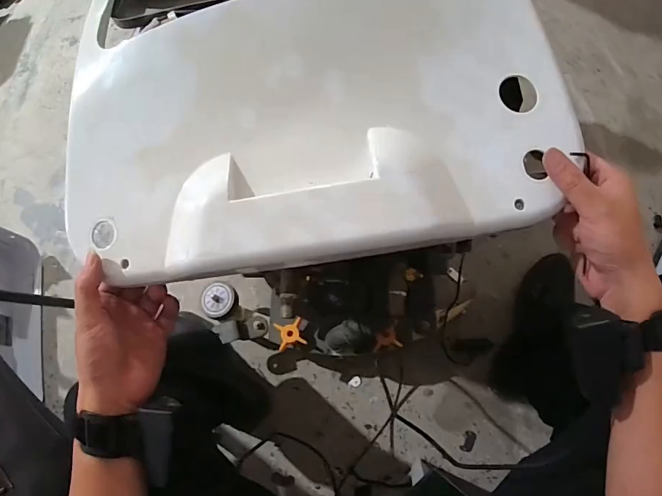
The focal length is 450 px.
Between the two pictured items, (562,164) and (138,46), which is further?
(138,46)

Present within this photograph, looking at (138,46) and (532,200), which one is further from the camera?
(138,46)

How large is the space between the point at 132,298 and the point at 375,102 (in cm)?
25.7

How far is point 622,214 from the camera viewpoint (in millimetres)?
262

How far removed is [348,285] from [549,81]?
470 millimetres

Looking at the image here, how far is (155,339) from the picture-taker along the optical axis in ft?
1.18

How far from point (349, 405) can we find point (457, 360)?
0.724ft

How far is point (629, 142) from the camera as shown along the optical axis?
889 mm

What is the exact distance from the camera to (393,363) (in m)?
0.80

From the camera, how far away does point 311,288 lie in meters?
0.77

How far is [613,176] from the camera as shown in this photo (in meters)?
0.28

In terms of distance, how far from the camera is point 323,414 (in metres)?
0.83

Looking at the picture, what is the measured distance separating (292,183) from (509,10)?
221 millimetres

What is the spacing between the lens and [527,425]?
75.6cm

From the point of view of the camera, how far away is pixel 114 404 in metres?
0.30

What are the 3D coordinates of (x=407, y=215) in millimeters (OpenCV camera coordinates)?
(49, -21, 287)

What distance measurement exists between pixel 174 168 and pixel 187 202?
3.4 centimetres

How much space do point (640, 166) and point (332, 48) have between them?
2.993 ft

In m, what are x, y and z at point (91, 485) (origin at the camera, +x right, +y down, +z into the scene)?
(-0.183, 0.186, 0.278)

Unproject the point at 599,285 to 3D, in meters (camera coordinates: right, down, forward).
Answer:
(0.199, 0.029, 0.291)
